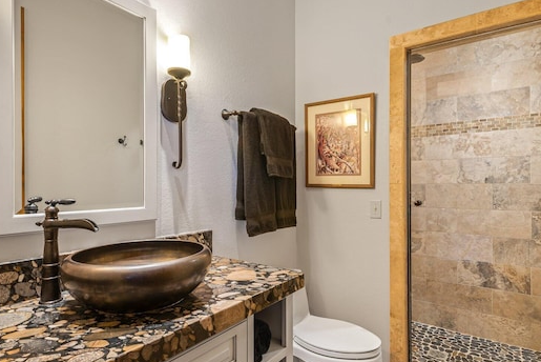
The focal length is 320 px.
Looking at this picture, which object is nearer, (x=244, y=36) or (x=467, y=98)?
(x=244, y=36)

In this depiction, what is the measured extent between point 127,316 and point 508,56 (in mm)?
2831

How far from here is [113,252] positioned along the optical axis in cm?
105

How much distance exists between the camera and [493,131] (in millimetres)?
2532

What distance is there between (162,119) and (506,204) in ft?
8.44

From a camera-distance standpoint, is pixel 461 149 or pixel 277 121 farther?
pixel 461 149

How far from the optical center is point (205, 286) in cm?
100

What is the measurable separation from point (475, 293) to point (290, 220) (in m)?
1.75

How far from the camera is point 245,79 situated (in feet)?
5.98

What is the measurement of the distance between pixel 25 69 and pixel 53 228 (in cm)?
49

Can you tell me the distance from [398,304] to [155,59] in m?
1.77

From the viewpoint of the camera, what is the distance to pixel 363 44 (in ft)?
6.56

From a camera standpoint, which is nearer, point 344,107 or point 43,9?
point 43,9

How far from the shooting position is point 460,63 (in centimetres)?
253

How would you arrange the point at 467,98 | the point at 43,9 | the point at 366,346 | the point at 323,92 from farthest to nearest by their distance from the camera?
1. the point at 467,98
2. the point at 323,92
3. the point at 366,346
4. the point at 43,9

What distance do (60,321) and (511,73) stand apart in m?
3.01

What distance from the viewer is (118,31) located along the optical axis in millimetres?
1228

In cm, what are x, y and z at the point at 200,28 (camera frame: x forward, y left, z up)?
(155, 33, 72)

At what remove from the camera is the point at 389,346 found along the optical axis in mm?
1867

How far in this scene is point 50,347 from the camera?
63 centimetres

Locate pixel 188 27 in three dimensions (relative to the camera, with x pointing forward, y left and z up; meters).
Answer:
(1.50, 0.38, 0.70)

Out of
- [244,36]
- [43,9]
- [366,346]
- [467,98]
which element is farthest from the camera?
[467,98]

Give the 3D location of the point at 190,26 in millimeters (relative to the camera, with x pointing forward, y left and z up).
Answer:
(1507, 368, 708)
